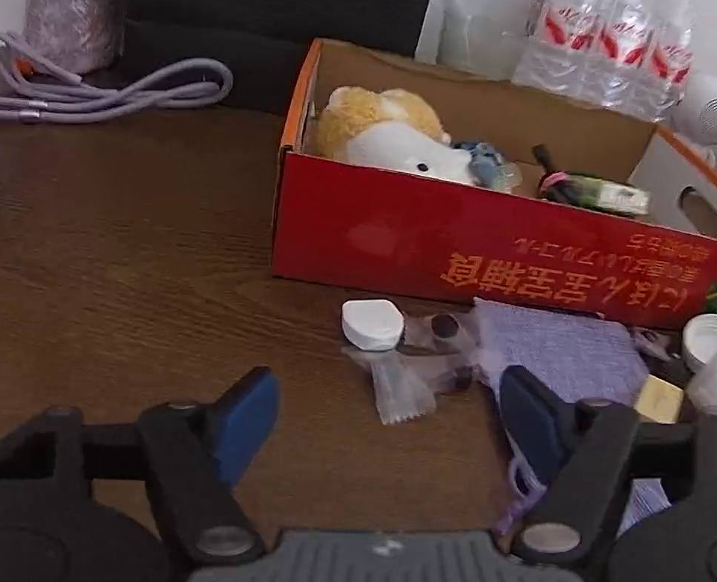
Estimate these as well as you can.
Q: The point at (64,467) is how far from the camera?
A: 7.6 cm or so.
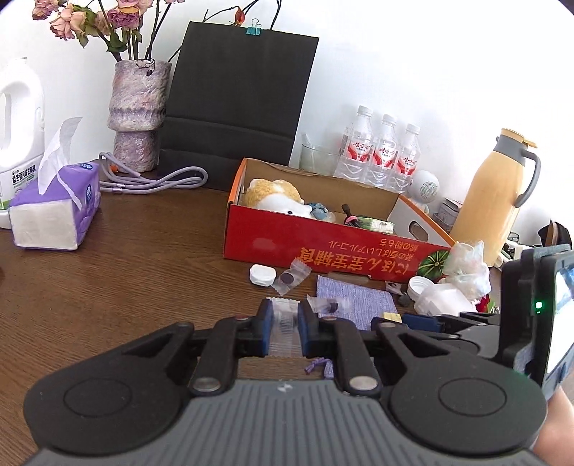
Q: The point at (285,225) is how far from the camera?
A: 28.9 cm or so.
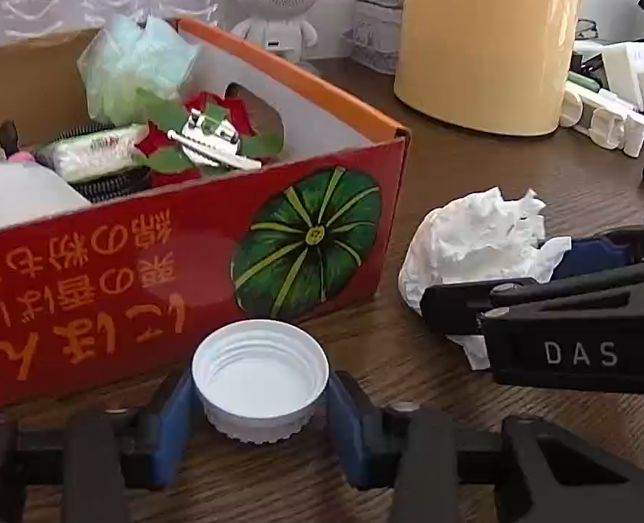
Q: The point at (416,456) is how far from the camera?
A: 8.6 cm or so.
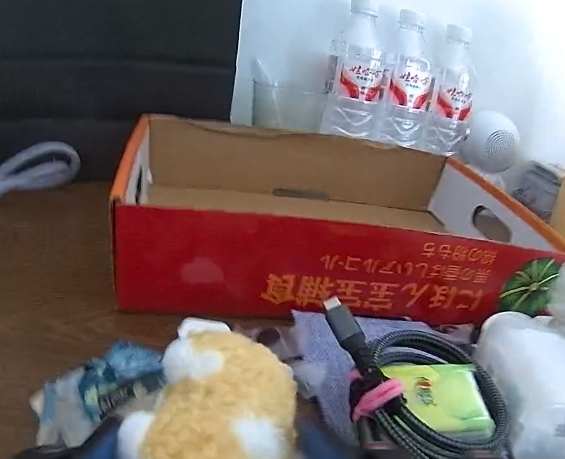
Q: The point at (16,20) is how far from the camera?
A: 38.7 cm or so.
